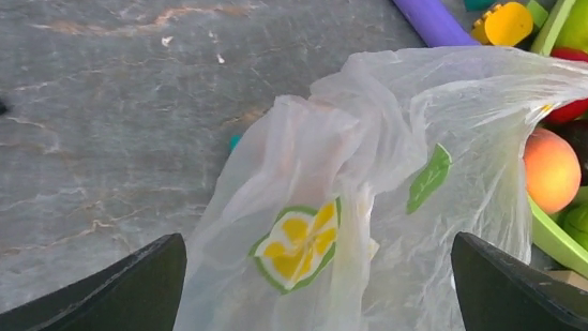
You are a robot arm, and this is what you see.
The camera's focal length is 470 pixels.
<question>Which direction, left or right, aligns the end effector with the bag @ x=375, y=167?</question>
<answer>Right.</answer>
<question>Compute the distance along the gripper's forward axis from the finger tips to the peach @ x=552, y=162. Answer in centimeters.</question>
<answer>~18.1 centimeters.</answer>
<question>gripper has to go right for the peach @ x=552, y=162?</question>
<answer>Yes.</answer>
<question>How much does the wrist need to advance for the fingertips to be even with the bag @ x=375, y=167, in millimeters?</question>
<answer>~91 millimeters.</answer>
